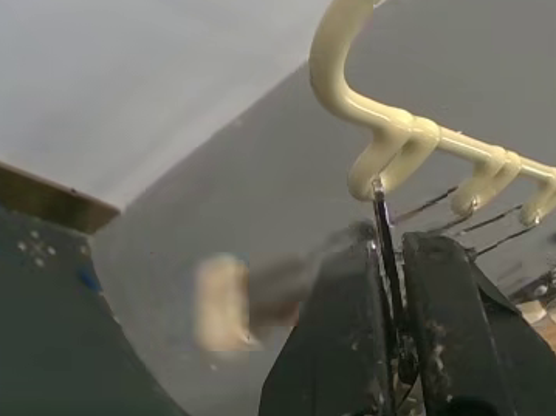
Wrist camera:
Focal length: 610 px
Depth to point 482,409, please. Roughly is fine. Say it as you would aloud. Sixty-two millimetres.
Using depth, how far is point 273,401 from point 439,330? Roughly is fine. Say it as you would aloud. Twenty-one millimetres.
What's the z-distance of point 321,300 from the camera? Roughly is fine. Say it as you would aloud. Eighty-one millimetres.
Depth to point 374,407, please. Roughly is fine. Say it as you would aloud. Sixty-four millimetres.
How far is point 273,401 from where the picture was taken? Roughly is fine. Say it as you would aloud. Sixty-eight millimetres.
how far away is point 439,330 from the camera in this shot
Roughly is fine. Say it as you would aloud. Sixty-eight millimetres.
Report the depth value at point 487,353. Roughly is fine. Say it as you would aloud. Sixty-five millimetres.
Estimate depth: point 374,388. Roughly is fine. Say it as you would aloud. Sixty-five millimetres.
